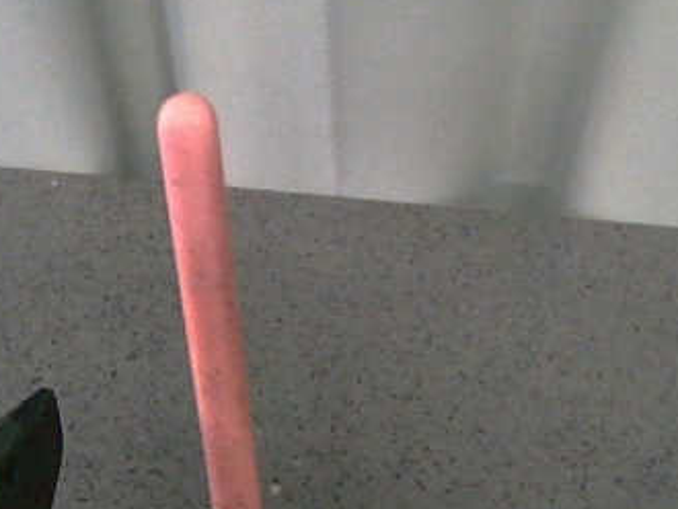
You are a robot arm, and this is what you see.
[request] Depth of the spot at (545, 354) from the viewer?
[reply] 34.2 centimeters
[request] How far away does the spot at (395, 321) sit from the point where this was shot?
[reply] 35.3 centimeters
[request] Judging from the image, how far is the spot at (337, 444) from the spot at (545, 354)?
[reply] 9.6 centimeters
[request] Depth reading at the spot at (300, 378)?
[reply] 33.1 centimeters
